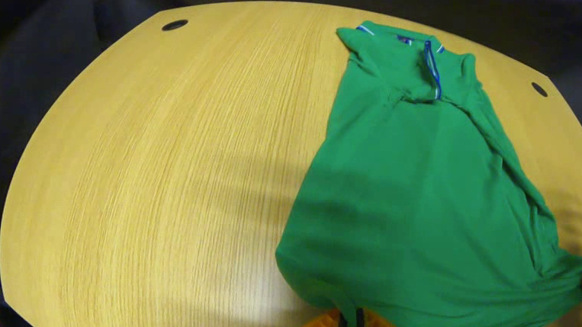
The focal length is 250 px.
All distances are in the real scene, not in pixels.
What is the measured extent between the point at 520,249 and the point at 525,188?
0.086 metres

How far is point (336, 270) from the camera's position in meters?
0.157

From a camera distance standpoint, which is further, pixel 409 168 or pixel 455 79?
pixel 455 79

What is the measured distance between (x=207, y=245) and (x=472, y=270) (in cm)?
23.1

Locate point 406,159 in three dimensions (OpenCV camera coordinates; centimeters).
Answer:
(10.2, -0.7, 20.3)

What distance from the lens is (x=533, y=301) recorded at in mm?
108

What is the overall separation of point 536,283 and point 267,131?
13.29 inches

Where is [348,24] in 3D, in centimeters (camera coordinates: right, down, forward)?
(7.9, -29.4, 37.4)

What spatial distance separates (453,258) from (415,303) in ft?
0.179

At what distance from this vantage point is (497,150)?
0.678 feet

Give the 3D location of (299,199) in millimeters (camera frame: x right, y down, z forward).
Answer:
(7, 34, 202)

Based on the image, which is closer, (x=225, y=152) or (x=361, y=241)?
(x=361, y=241)

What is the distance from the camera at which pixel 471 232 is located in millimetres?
158

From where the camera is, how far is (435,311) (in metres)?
0.127

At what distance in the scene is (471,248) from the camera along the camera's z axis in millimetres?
152

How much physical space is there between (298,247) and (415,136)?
0.161 metres

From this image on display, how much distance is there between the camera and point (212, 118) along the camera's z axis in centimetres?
27.0

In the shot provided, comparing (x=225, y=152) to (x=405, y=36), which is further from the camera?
(x=405, y=36)

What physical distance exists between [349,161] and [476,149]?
0.148 metres

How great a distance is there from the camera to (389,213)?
17.5 cm

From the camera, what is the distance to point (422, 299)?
13.4 cm
